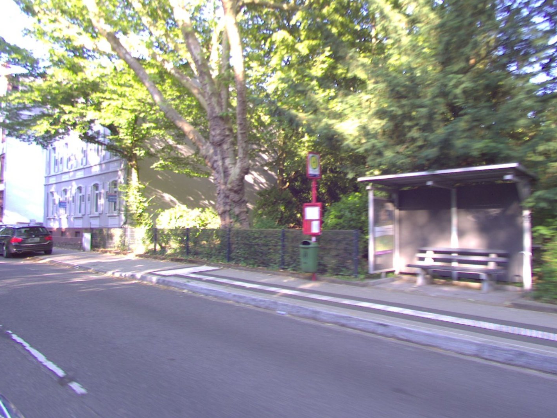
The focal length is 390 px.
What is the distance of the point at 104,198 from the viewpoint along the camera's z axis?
82.5ft

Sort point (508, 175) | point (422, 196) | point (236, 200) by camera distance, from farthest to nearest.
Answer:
point (236, 200) > point (422, 196) > point (508, 175)

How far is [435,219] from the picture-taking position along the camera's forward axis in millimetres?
8847

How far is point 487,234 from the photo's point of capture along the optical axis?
7.96 metres

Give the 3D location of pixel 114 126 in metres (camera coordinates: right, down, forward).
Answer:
(-8.38, -4.12, 20.87)

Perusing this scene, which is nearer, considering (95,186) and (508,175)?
(508,175)

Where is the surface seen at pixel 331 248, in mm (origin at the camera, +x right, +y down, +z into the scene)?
(1320, 944, 9539)

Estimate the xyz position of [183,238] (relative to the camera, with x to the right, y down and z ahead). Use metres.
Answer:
(-3.45, 1.04, 14.59)

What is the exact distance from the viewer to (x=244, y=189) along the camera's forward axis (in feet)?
45.1

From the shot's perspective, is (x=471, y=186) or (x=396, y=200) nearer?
(x=471, y=186)

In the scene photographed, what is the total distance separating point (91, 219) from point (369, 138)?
22879mm

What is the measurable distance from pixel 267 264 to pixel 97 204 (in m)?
18.0

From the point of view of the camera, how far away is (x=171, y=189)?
2492 centimetres

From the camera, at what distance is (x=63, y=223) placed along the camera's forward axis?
97.6 feet

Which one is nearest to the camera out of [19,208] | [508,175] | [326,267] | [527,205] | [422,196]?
[527,205]

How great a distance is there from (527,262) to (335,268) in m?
4.82

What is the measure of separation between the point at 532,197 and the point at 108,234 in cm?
1858

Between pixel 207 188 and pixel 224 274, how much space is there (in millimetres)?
16553

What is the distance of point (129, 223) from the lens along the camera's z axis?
69.6 feet

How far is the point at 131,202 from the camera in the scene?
20.6 metres

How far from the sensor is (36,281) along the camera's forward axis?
1039cm

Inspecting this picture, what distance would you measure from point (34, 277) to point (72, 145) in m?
20.7

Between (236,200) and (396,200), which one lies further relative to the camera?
(236,200)
